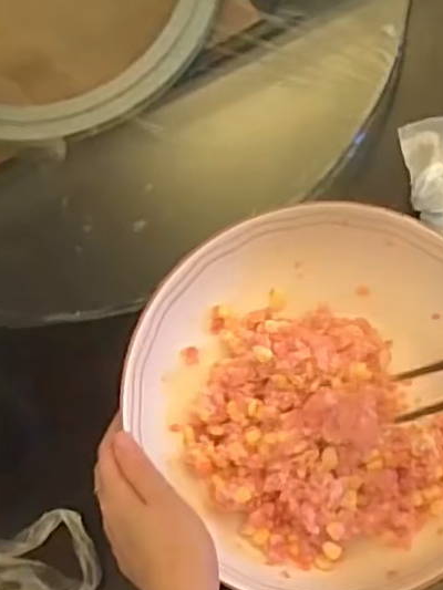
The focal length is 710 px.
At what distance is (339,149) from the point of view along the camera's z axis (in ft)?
1.839

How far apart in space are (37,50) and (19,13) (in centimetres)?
3.8

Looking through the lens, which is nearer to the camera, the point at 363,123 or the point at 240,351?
the point at 240,351

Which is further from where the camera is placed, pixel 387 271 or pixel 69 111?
pixel 69 111

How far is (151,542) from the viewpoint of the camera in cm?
39.3

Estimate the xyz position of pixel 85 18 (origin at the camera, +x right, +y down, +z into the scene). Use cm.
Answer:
(-10.5, -21.6, 66.0)

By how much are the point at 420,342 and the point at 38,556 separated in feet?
1.030

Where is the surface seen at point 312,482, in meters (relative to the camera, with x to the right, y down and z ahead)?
(0.060, 0.123, 0.445)

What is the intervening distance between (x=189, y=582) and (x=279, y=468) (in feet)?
0.331

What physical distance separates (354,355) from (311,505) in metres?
0.107

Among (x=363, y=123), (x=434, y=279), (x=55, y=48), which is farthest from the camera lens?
(x=55, y=48)

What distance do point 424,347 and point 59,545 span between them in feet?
0.990

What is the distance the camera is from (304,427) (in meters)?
0.455

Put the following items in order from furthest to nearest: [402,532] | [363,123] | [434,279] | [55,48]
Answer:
[55,48] → [363,123] → [434,279] → [402,532]

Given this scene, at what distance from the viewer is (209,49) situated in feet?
2.035

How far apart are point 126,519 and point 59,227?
244 mm

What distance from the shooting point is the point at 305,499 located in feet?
1.452

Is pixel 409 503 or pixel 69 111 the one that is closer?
pixel 409 503

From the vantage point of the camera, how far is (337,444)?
44.0 cm

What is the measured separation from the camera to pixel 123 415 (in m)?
0.453

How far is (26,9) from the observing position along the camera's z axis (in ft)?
2.185

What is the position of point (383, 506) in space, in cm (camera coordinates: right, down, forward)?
(10.5, 13.7, 43.5)

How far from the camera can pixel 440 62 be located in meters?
0.620
